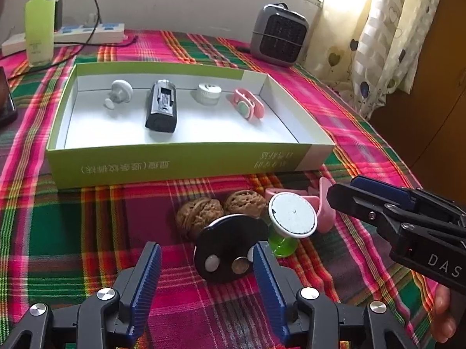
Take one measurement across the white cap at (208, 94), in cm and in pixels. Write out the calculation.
Real size ≈ 2.8 cm
Edge pixels: (195, 92), (220, 97)
Size in the image = √((220 - 195)² + (97 - 92)²) = 25 px
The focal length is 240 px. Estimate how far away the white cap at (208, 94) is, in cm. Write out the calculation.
Distance from the camera = focal length × real size / size in the image = 240 × 2.8 / 25 = 26.9 cm
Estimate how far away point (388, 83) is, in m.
0.728
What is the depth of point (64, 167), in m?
0.133
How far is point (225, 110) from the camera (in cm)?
26.2
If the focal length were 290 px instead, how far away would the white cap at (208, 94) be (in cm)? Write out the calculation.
Distance from the camera = focal length × real size / size in the image = 290 × 2.8 / 25 = 32.5 cm
